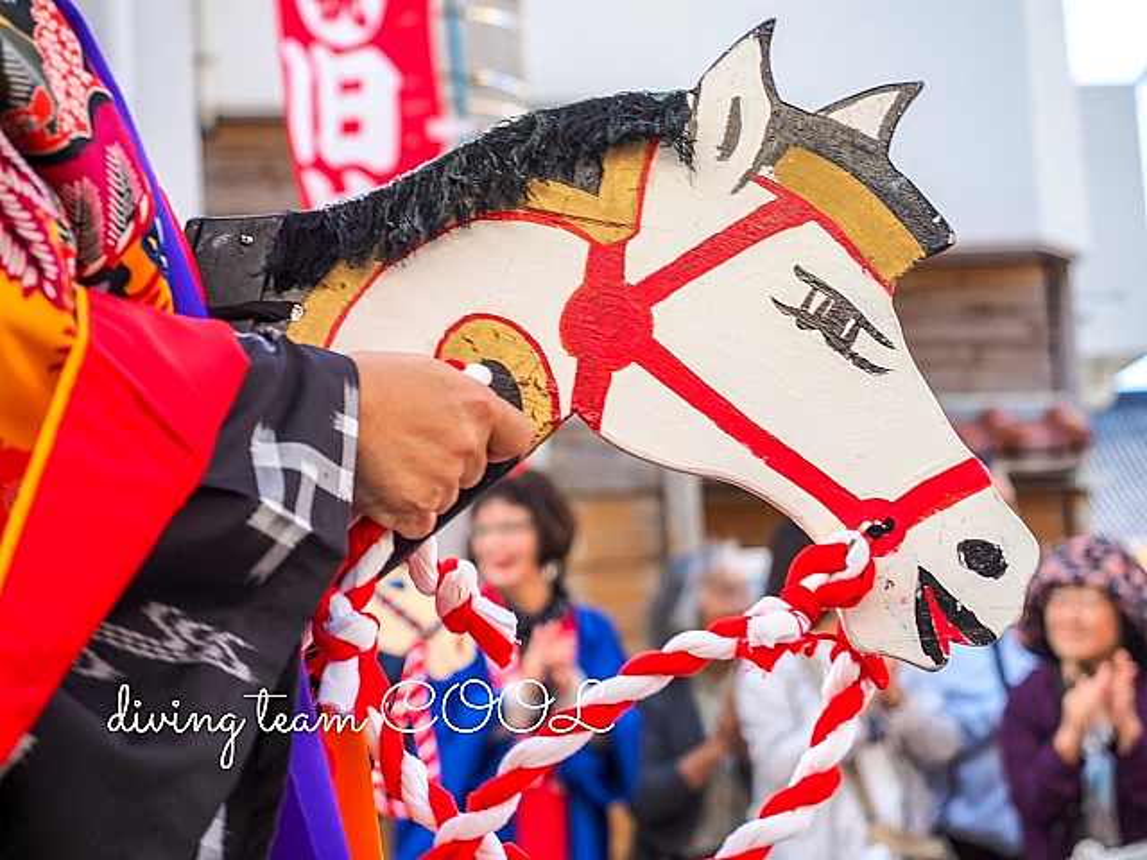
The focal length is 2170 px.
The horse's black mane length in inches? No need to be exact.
9
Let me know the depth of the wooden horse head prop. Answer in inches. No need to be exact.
43
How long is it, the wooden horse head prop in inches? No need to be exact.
18
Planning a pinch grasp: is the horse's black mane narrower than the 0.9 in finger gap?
no
